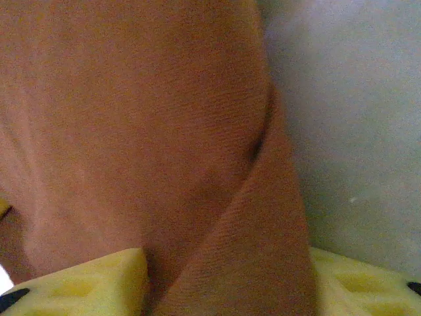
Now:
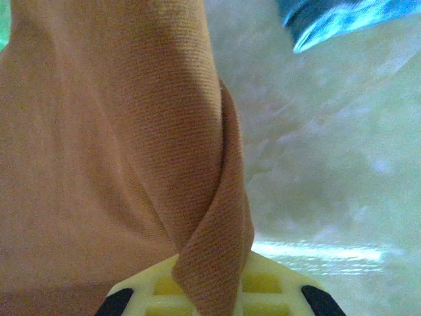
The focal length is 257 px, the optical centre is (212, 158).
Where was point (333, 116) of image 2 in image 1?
out of view
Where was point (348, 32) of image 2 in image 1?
out of view
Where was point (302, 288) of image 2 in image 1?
on the gripper
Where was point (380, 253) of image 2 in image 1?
out of view
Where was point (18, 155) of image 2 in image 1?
out of view
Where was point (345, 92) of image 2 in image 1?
out of view
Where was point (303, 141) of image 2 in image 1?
[307, 52]
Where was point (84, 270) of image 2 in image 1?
out of view
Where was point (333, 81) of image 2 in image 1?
out of view
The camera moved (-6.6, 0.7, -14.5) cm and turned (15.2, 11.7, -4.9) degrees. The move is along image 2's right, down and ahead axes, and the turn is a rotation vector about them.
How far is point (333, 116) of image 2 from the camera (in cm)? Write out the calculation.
Match in image 1: out of view, so can't triangulate
Depth by eye ≈ 20.4 cm
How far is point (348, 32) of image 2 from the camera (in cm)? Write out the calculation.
Match in image 1: out of view, so can't triangulate
Depth by eye ≈ 19.1 cm
